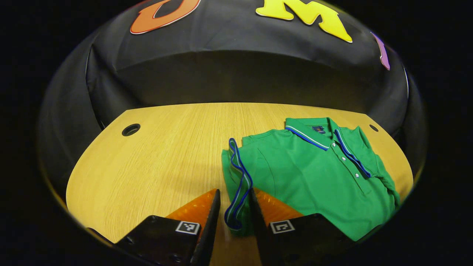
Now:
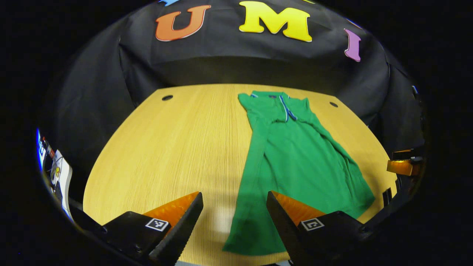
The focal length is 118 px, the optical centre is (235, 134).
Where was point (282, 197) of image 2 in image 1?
on the gripper
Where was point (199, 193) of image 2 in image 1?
on the gripper
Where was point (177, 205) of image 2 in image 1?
on the gripper
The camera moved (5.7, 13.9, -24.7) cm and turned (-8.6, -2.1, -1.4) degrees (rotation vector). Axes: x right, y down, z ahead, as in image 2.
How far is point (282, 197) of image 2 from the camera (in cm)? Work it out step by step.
Match in image 1: it moves with the camera, so can't triangulate
Depth ≈ 10.2 cm
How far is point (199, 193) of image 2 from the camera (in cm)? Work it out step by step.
Match in image 1: it moves with the camera, so can't triangulate
Depth ≈ 11.3 cm
